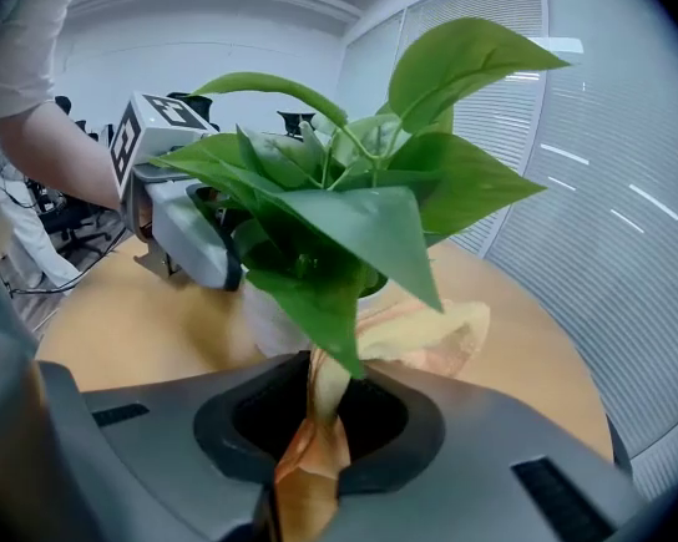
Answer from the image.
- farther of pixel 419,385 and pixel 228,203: Pixel 228,203.
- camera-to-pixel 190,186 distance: 93 millimetres.
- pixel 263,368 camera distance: 79 millimetres.
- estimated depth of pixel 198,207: 84 millimetres.
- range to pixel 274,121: 1879 millimetres.
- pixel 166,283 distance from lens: 173 millimetres.
